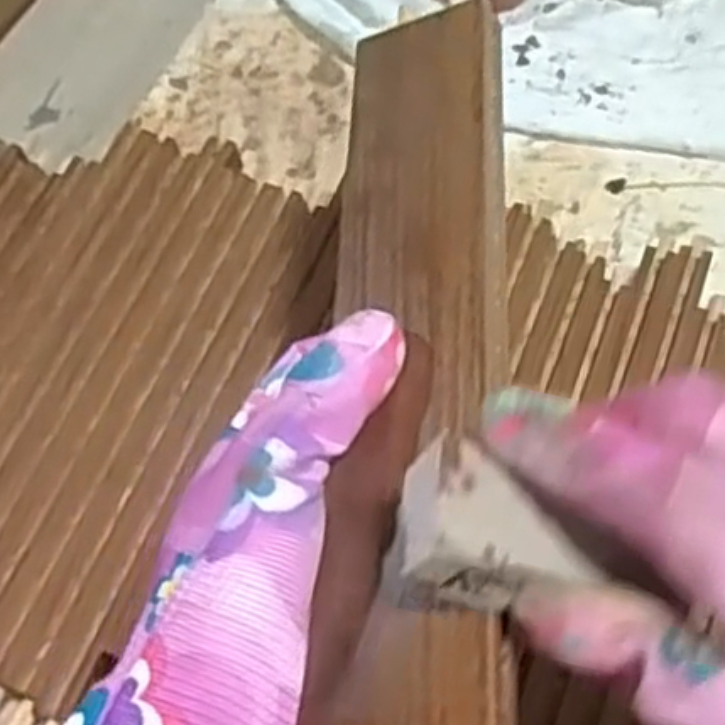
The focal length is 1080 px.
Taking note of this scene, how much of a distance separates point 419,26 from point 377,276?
108 mm

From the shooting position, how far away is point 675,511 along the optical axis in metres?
0.213

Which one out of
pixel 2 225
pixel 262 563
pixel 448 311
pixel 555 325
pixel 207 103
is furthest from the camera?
pixel 207 103

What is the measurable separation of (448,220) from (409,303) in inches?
1.23

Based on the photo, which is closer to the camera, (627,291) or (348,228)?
(348,228)

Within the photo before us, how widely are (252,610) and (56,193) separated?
1.143 ft

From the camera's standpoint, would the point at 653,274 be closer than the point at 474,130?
No

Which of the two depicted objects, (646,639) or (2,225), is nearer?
(646,639)

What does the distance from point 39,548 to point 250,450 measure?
0.717 ft

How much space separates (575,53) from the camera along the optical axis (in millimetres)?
617

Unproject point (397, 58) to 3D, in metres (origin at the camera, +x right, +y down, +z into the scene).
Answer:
(0.013, -0.105, 0.378)

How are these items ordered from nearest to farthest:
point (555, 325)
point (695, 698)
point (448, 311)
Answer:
point (695, 698) < point (448, 311) < point (555, 325)

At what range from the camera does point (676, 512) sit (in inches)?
8.37

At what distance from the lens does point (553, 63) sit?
61.4cm

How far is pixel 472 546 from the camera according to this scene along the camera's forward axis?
0.233m

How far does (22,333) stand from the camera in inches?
20.24

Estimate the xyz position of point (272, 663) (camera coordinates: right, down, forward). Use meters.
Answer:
(-0.021, 0.073, 0.264)

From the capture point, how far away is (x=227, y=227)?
528mm

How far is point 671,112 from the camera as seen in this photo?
0.581m

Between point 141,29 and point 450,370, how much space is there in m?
0.469

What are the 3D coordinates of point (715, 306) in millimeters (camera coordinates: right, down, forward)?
(160, -25, 480)

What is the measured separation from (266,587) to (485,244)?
117 millimetres

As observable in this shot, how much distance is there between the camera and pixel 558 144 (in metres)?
0.589
